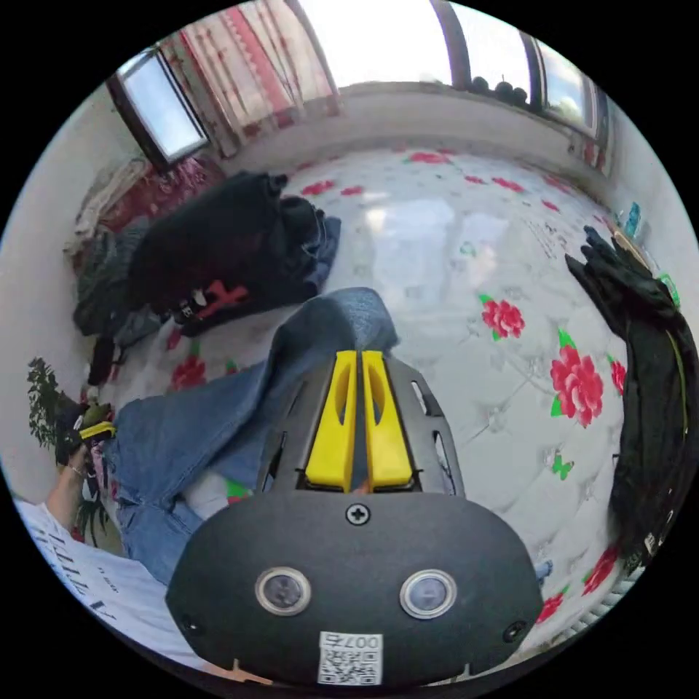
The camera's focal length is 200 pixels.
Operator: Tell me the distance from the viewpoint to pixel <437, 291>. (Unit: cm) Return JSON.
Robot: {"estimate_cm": 43.6}
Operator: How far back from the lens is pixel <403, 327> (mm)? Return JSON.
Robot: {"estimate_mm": 419}
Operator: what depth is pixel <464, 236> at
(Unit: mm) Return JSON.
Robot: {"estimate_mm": 496}
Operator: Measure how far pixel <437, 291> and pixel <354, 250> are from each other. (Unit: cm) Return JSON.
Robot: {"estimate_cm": 27.0}
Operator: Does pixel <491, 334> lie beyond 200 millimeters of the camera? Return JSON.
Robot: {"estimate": true}
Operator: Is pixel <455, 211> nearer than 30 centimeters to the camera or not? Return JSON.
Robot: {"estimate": false}
